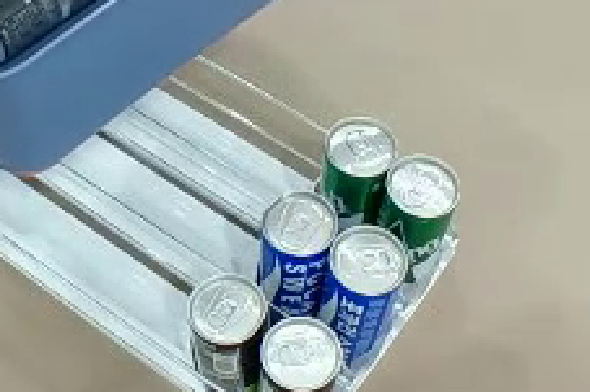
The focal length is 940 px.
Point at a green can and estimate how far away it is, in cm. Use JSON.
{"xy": [424, 190], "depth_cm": 62.3}
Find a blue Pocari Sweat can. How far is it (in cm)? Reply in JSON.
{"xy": [297, 234], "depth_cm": 61.5}
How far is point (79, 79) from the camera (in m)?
0.59
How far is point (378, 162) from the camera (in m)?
0.64
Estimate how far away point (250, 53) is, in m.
0.87
